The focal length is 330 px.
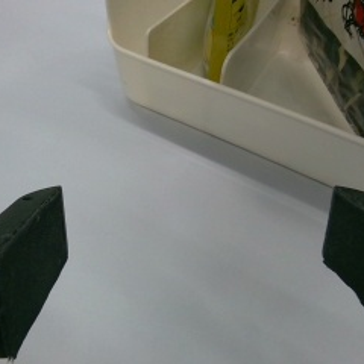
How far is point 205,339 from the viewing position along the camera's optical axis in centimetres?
15.3

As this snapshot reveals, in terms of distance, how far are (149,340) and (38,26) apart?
304mm

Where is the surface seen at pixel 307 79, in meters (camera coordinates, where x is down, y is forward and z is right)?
(-0.083, 0.272, 0.101)

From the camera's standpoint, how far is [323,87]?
26.6 centimetres

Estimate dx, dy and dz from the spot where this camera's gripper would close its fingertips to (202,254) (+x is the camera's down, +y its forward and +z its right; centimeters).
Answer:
(3.1, 6.6, 0.7)

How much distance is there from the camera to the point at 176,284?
6.59 inches

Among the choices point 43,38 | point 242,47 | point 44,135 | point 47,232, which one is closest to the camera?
point 47,232

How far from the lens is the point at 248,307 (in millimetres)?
163

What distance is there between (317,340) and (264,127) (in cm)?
11.2

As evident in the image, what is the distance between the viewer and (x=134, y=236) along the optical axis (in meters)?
0.18

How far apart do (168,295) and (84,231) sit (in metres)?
0.06

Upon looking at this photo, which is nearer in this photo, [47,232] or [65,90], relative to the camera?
[47,232]

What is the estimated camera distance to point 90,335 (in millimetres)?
150

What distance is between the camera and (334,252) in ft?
0.30

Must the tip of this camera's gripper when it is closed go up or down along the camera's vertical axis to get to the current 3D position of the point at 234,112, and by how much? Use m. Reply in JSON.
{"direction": "up", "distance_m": 0.049}

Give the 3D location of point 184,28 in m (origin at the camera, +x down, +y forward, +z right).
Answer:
(-0.107, 0.228, 0.001)

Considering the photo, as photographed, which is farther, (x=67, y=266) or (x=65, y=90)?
(x=65, y=90)

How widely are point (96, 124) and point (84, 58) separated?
8.7 centimetres

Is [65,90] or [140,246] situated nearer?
[140,246]

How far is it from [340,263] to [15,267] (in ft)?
0.27

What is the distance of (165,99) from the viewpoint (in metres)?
0.21

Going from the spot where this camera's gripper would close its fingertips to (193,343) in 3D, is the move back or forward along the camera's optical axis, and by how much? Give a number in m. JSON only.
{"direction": "forward", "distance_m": 0.039}

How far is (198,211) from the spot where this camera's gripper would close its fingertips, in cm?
8.3

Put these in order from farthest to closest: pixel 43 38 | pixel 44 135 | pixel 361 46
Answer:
pixel 43 38 > pixel 44 135 > pixel 361 46

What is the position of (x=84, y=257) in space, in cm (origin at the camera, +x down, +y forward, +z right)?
(4.0, 17.4, -5.2)

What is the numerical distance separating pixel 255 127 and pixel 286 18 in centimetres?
12.7

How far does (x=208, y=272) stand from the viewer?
0.566 ft
